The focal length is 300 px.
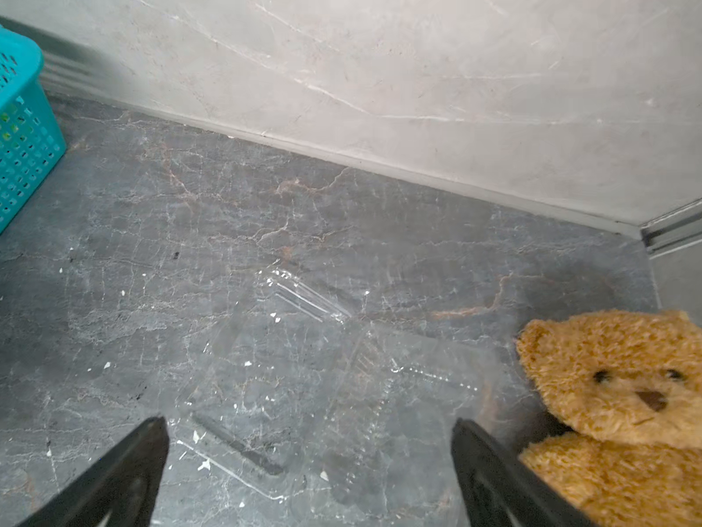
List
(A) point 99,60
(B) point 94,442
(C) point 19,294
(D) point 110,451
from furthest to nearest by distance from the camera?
(A) point 99,60, (C) point 19,294, (B) point 94,442, (D) point 110,451

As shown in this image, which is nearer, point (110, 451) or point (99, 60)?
point (110, 451)

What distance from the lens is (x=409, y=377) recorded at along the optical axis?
1.071ft

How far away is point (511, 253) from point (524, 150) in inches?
4.69

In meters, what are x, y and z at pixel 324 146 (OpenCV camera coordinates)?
(-0.039, -0.146, 0.396)

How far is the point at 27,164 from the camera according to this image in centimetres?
27.5

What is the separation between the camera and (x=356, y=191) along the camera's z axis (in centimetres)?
39.4

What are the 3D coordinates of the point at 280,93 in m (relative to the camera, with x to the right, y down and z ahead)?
(-0.084, -0.183, 0.335)

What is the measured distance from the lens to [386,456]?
29.5 cm

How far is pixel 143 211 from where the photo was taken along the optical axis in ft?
1.042

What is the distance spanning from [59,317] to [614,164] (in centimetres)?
61.8

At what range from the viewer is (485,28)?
0.264m

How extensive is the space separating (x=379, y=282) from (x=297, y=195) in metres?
0.144

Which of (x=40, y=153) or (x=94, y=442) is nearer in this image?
(x=94, y=442)

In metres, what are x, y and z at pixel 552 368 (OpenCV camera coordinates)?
(0.197, 0.098, 0.323)

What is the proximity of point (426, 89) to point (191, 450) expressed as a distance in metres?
0.400

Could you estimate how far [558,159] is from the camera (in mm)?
377

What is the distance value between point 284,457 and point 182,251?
227 millimetres

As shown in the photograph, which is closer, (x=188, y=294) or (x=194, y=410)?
(x=194, y=410)

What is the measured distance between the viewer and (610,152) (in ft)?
1.189

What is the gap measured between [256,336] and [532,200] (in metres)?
0.402

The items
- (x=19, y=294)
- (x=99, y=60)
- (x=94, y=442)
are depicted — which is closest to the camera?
(x=94, y=442)

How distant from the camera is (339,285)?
344mm
